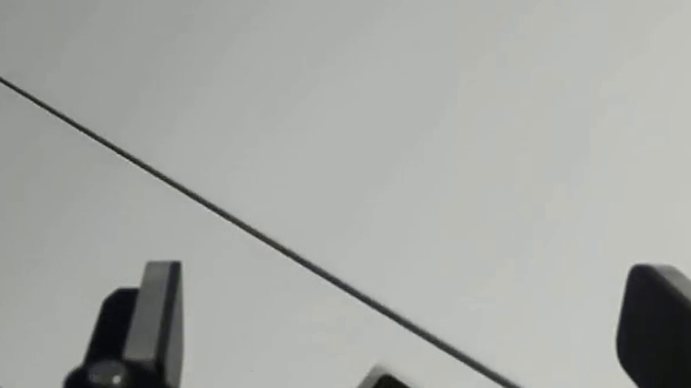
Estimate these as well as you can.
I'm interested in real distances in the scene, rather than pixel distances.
A straight line from the spot at pixel (x=18, y=124) to the spot at pixel (x=343, y=335) would be 47 cm long.
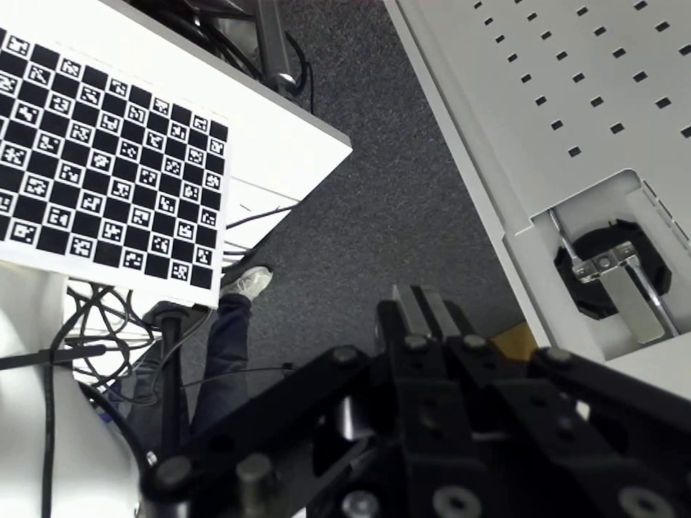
A straight line from the spot at pixel (x=527, y=293) to the latch at (x=630, y=298) would be 8 cm long.
